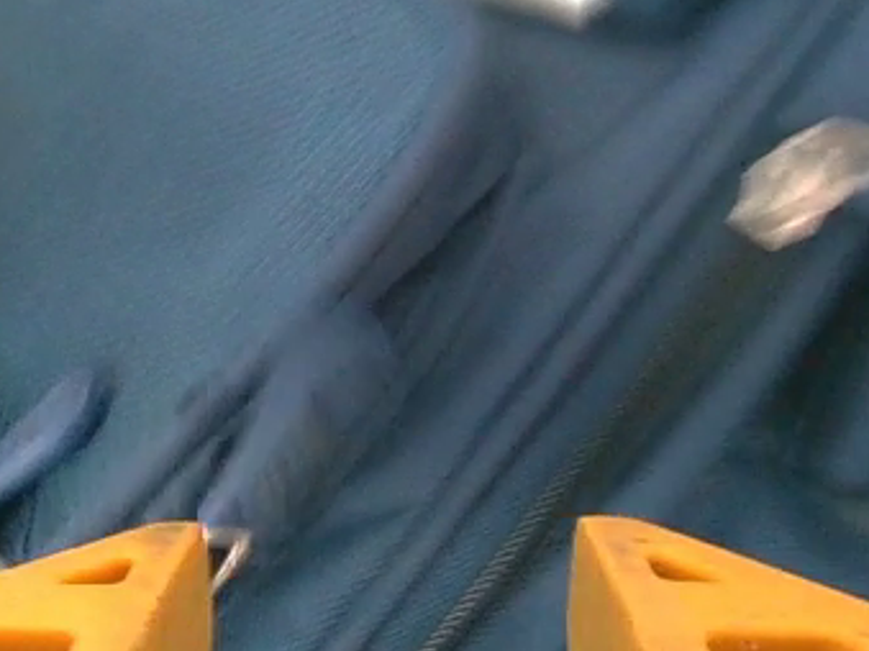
Centering the claw on the bag at x=388, y=147 means moving it 1 millimeter to the left and 20 millimeters up.
Along the tool axis, the bag at x=388, y=147 sits beyond the tool tip by 53 millimeters.
